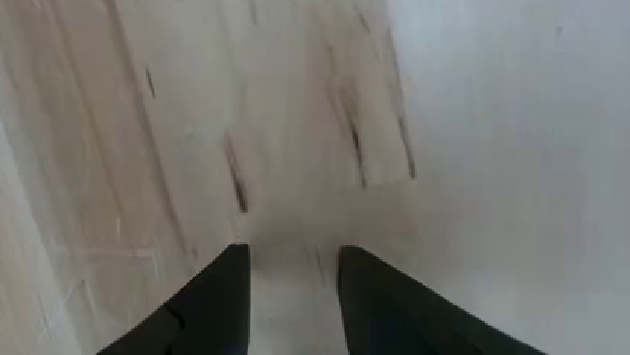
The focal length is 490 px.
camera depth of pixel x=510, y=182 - 10.8 centimetres
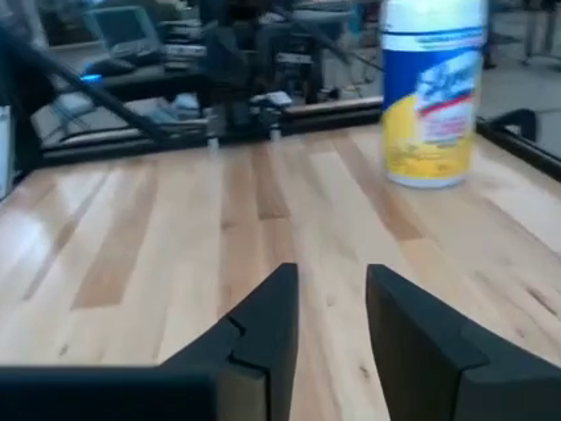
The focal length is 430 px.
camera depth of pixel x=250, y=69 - 48.8 centimetres
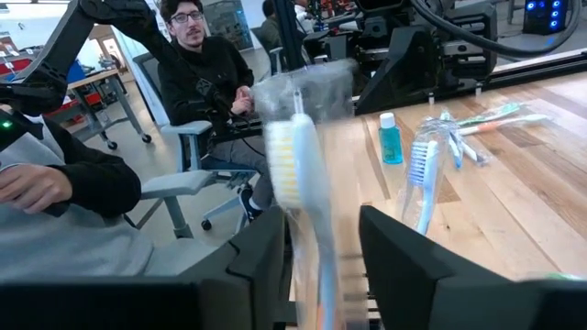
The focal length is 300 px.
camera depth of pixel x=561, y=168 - 41.7 centimetres
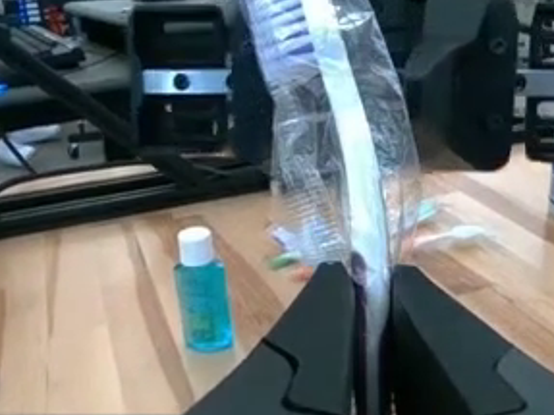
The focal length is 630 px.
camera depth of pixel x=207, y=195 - 71.9 centimetres
